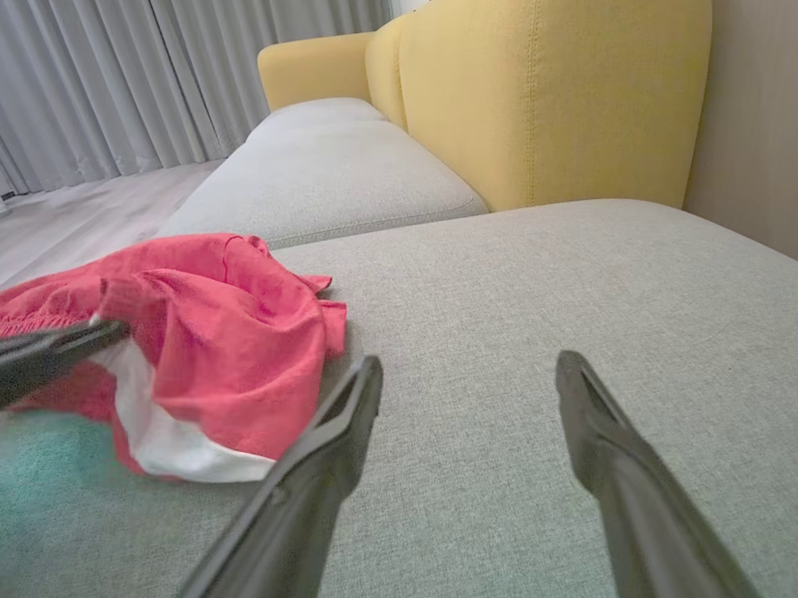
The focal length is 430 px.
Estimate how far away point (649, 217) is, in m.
0.475
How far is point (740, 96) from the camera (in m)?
0.599
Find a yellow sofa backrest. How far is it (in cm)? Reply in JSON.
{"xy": [536, 78], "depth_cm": 57.5}
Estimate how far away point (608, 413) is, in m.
0.084
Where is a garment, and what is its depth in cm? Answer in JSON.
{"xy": [201, 388], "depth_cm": 22.2}
